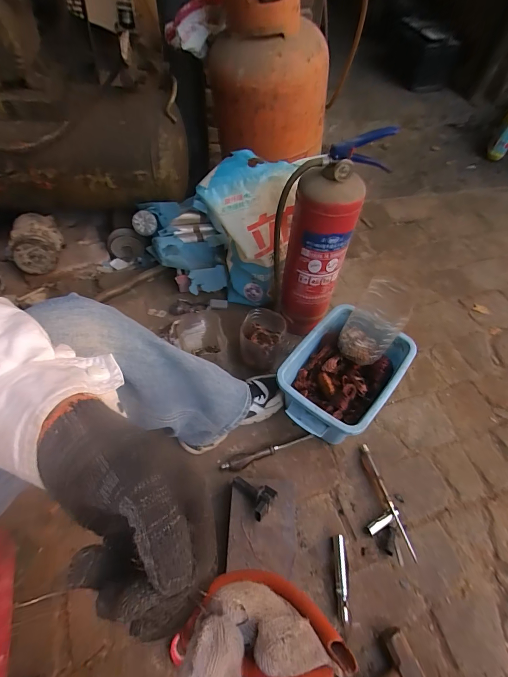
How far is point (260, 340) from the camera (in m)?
0.76
